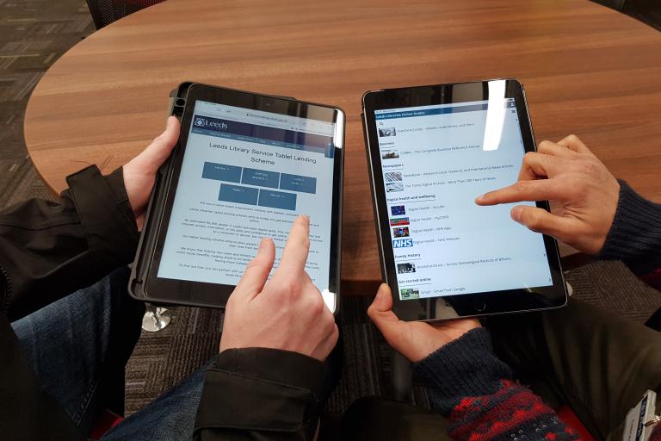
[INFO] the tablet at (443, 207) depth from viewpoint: 58.8 cm
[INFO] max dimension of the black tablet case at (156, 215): 21.2 cm
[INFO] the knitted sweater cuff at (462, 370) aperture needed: 7.5 cm
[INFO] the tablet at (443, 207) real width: 17.9 cm
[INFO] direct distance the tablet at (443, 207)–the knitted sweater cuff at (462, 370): 16.9 cm
